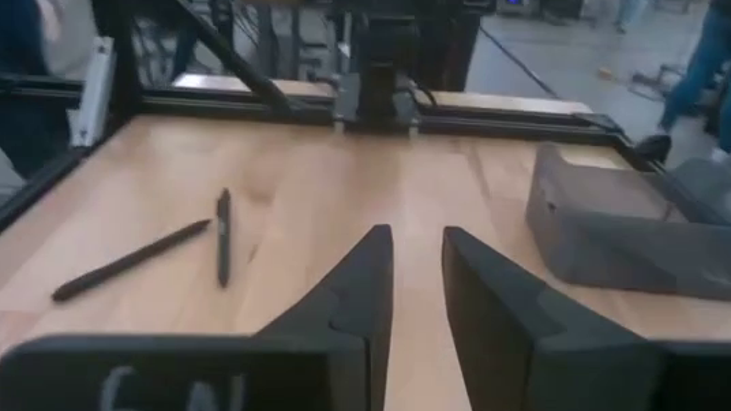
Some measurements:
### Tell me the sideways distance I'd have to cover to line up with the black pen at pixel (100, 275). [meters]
left by 0.232 m

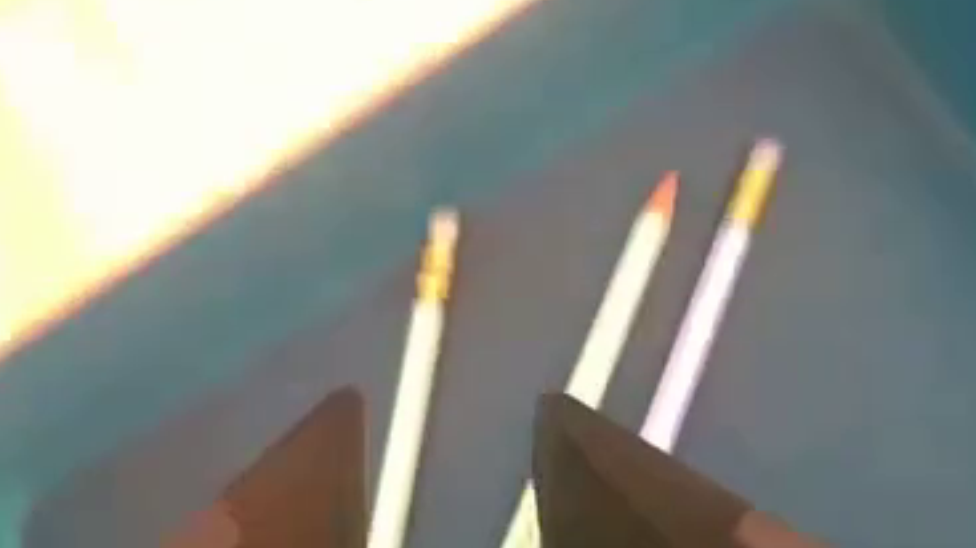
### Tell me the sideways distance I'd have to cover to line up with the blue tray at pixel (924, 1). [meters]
right by 0.106 m

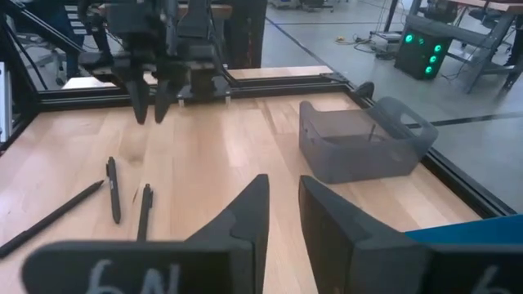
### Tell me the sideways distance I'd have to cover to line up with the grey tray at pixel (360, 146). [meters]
right by 0.133 m

